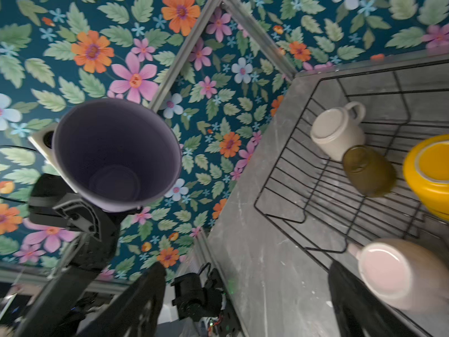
Operator: Please provide the x, y, z coordinates, in mm, of the white mug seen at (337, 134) in a frame centered at the closed fingertips of the gripper and aligned with the camera (x right, y down, z forward).
Robot: [185, -104, 269]
